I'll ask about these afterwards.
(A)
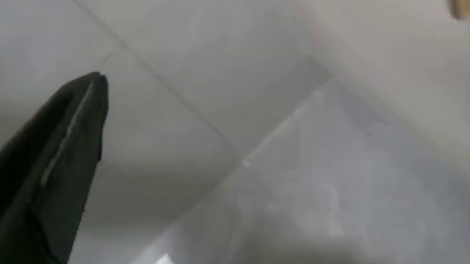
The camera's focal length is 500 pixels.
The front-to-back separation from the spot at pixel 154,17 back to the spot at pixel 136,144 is 138 millimeters.
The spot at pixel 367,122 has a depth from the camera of 888 millimeters.
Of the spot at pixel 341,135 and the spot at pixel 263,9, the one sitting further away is the spot at pixel 341,135.
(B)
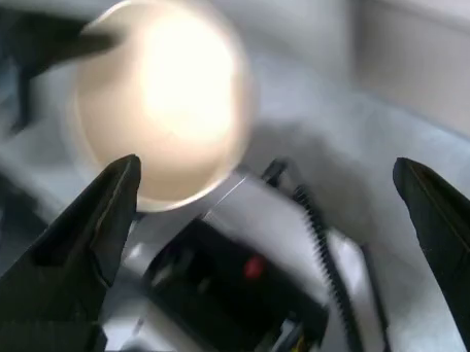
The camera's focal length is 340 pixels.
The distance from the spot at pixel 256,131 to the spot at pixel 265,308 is 434 millimeters.
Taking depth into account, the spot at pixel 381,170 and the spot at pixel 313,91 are 231 millimeters apart.
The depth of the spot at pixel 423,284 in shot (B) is 644 millimeters.
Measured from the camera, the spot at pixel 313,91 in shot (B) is 767 millimeters away.
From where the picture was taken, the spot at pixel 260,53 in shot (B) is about 818 millimeters away.
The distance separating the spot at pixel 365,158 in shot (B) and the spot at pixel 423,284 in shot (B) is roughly 274 millimeters.
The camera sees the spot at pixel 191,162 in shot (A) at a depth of 884 millimeters.
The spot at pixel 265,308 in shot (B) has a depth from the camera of 524 millimeters.
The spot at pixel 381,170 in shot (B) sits 696 millimeters from the camera.
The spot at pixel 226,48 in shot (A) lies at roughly 753 millimeters from the camera.
